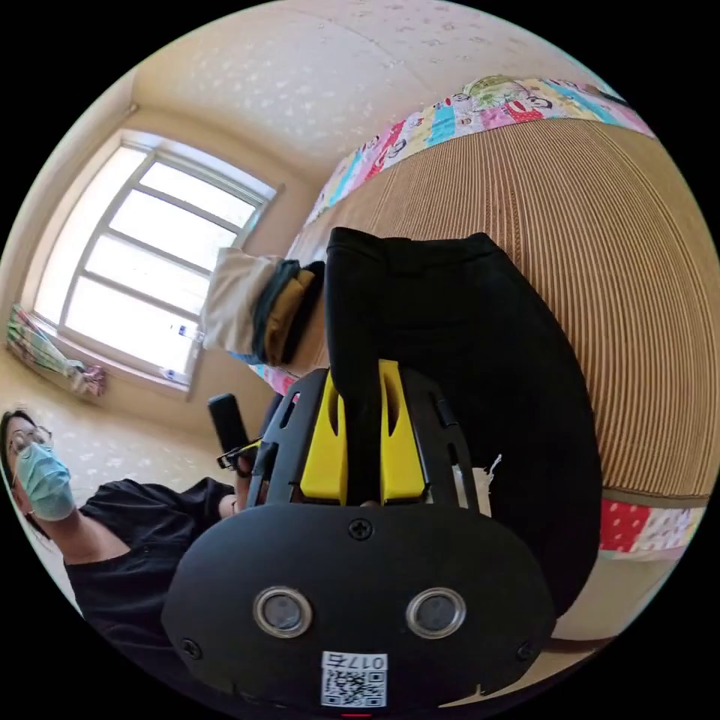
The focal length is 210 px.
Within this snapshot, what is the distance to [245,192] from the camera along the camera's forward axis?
1235 millimetres

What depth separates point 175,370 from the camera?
114.8 centimetres

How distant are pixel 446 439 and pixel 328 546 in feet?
0.179

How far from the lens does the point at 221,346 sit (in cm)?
49.3

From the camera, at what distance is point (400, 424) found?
0.260 ft

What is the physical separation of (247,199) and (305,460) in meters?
2.106

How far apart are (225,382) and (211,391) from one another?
12.2 cm

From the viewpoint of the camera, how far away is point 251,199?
1.303 meters

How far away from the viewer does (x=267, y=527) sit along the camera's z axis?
42 mm

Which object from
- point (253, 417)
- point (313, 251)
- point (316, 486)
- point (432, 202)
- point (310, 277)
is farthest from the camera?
point (253, 417)

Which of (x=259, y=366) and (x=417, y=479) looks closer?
(x=417, y=479)

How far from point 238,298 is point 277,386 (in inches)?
11.26

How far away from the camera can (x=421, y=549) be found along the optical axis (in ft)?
0.128

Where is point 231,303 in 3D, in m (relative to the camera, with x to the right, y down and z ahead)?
(-0.339, -0.165, 0.475)

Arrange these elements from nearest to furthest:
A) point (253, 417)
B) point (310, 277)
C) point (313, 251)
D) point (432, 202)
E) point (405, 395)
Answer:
point (405, 395), point (432, 202), point (310, 277), point (313, 251), point (253, 417)

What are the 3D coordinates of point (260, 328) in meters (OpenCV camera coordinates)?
(-0.253, -0.095, 0.490)

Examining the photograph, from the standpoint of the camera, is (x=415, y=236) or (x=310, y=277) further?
(x=310, y=277)

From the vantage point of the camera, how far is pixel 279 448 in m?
0.070

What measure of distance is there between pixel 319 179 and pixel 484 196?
66.01 inches

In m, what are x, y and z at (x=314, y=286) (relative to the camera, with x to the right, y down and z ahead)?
(-0.131, -0.225, 0.560)

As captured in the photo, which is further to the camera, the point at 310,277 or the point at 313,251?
the point at 313,251

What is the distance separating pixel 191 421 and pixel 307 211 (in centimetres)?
182.4

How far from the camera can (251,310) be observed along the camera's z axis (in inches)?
18.64
